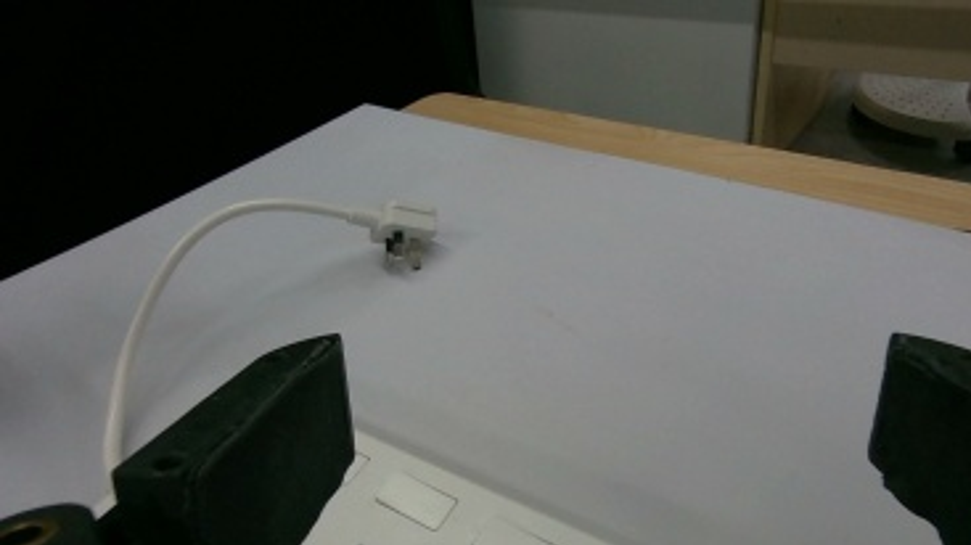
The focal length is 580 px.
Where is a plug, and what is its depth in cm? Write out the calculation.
Position in the image: (406, 228)
Opposite edges: (375, 227), (429, 239)
Size in the image = sqrt((429 - 375)^2 + (239 - 227)^2) = 55 px
True size ≈ 3.4 cm
Depth = focal length * true size / size in the image = 580 * 3.4 / 55 = 35.9 cm
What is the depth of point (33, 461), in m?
0.281
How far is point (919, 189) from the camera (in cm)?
39.0
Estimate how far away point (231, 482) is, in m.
0.063
